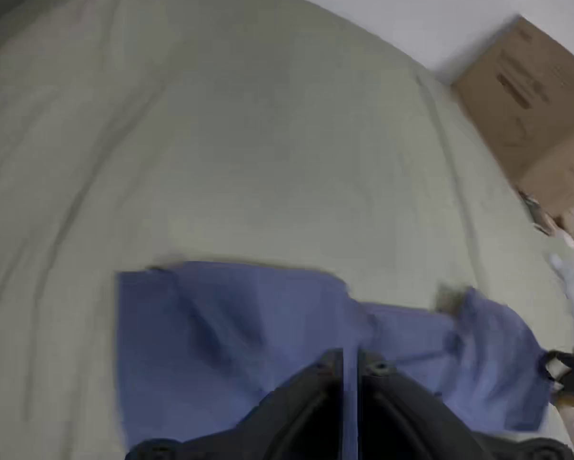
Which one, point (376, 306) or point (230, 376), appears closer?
point (230, 376)

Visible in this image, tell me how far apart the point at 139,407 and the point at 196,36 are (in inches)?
17.95

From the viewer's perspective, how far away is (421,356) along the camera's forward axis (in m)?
0.21

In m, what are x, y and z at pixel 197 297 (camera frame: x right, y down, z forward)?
(-0.062, 0.044, 0.179)

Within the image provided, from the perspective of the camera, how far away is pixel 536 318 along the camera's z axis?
12.87 inches

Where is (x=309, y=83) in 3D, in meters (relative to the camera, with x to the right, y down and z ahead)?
(0.025, -0.226, 0.383)

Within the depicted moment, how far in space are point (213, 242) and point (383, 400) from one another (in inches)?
6.58

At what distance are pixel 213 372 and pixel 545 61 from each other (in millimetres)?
1265

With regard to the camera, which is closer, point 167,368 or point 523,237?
point 167,368

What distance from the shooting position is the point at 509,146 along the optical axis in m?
0.69

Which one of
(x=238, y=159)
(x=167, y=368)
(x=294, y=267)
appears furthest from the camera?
(x=238, y=159)

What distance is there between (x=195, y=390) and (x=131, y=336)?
54mm

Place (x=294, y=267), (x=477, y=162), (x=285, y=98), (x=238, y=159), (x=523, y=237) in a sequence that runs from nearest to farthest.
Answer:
(x=294, y=267)
(x=238, y=159)
(x=285, y=98)
(x=523, y=237)
(x=477, y=162)

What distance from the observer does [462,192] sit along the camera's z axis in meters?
0.41

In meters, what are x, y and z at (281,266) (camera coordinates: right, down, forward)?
(-0.005, 0.029, 0.215)

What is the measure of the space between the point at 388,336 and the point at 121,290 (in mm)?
212

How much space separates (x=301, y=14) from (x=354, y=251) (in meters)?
0.70

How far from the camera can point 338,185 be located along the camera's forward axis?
0.29m

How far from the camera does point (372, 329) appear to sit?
20.6 cm

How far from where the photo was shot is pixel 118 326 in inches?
6.10

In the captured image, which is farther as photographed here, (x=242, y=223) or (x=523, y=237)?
(x=523, y=237)

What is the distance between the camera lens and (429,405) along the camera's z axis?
0.190 ft

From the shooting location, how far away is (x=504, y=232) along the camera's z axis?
1.389 feet
